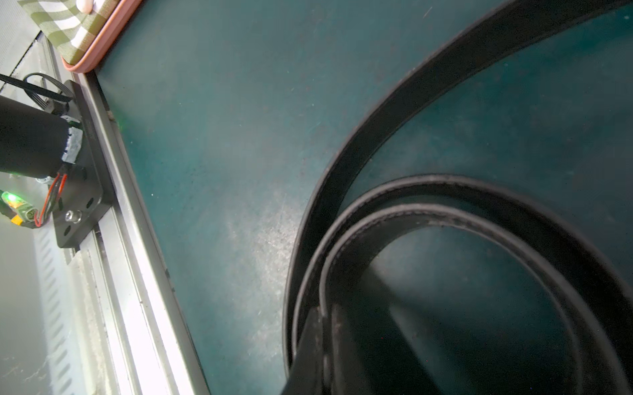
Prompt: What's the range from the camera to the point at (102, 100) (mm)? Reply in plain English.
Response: The range from the camera to the point at (102, 100) is 265 mm.

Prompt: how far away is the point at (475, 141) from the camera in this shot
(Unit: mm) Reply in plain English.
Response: The image puts the point at (475, 141) at a depth of 110 mm.

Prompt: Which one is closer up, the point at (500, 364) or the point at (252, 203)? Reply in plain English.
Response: In the comparison between the point at (500, 364) and the point at (252, 203), the closer to the camera is the point at (500, 364).

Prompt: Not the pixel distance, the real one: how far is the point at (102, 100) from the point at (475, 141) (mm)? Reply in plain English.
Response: Measured point to point, the point at (102, 100) and the point at (475, 141) are 373 mm apart.

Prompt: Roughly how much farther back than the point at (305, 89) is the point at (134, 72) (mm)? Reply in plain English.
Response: Along the optical axis, the point at (134, 72) is offset behind the point at (305, 89) by 93 mm.

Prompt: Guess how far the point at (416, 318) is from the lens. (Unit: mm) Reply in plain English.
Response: From the lens, the point at (416, 318) is about 108 mm away.

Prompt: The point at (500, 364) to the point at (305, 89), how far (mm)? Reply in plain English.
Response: The Euclidean distance from the point at (500, 364) to the point at (305, 89) measures 171 mm.

